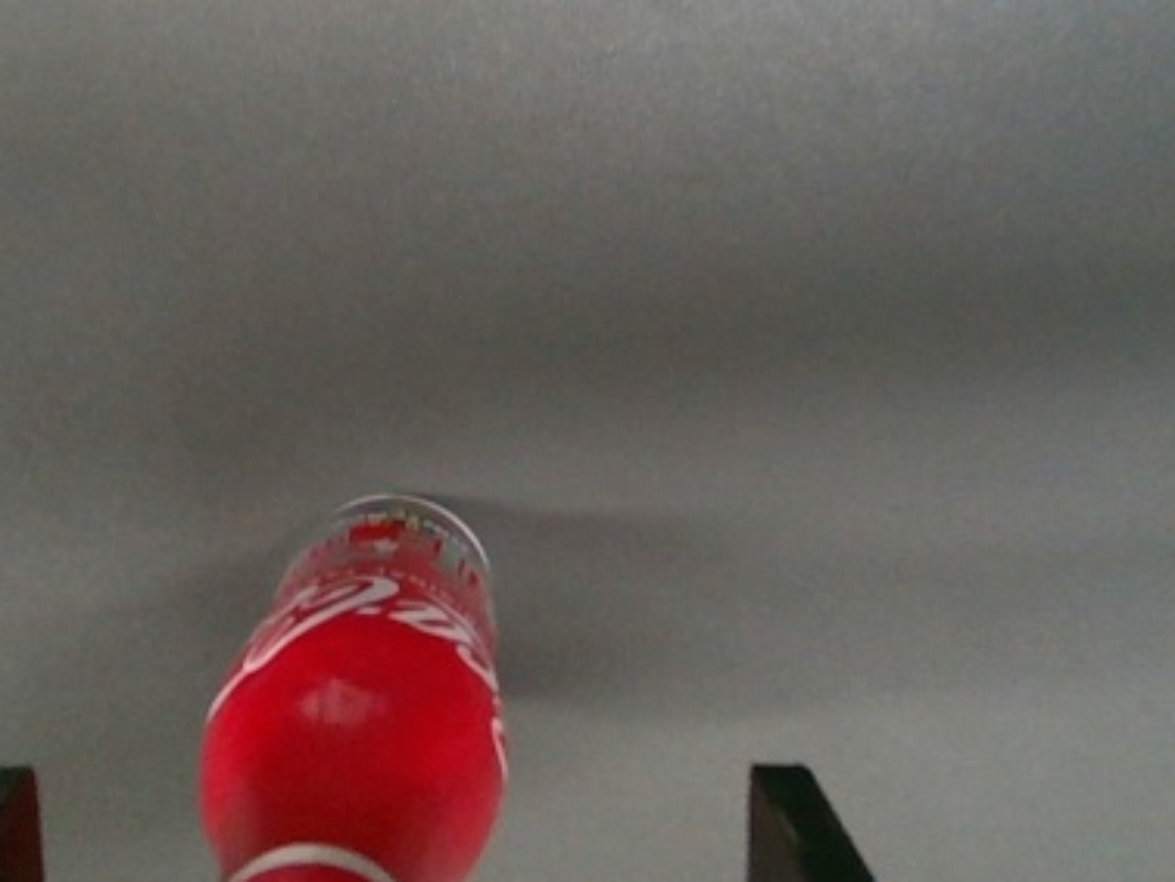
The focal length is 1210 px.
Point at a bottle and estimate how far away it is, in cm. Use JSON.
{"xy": [356, 730], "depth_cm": 16.6}
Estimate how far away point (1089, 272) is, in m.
0.298
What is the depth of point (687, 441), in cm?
30.4
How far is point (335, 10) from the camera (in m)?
0.286
